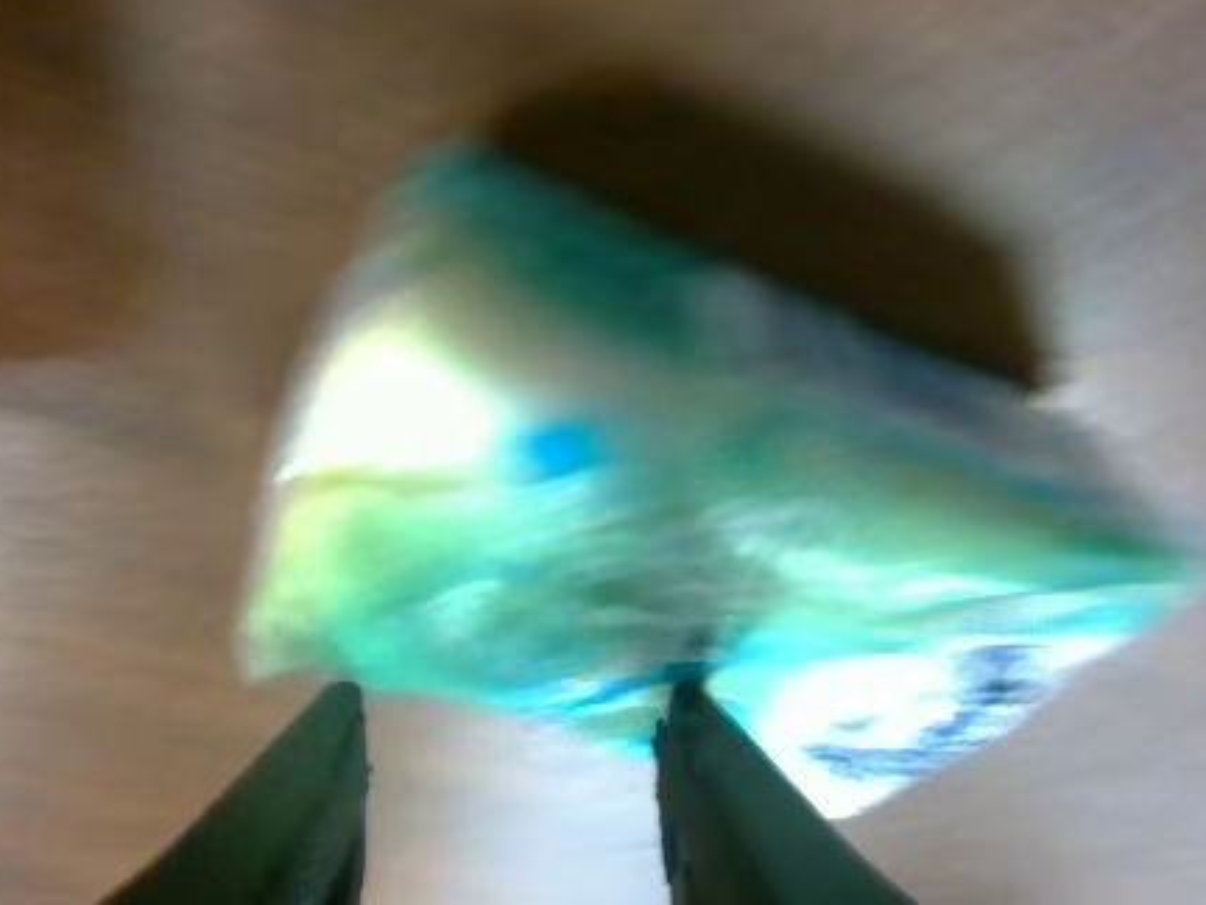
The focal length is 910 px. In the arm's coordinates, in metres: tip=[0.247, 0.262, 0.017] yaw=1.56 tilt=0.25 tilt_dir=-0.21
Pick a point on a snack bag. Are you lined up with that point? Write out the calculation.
Snack bag: pixel (637, 484)
Spot straight below the gripper: (519, 539)
Error right in the image: about 0.011 m
Error up in the image: about 0.035 m
Image right, in the arm's axes = (cos(yaw), sin(yaw)) = (cos(1.56), sin(1.56)) = (0.011, 1.000)
Image up, in the arm's axes = (-sin(yaw), cos(yaw)) = (-1.000, 0.011)
Move = error right * image right + error up * image up = 0.011 * (0.011, 1.000) + 0.035 * (-1.000, 0.011) = (-0.035, 0.011) m
Target = tip + move = (0.247, 0.262) + (-0.035, 0.011) = (0.212, 0.273) m
Distance to move = sqrt((-0.035)^2 + 0.011^2) = 0.037 m
Lined up (within 0.02 m)? 0.037 >= 0.02, so no
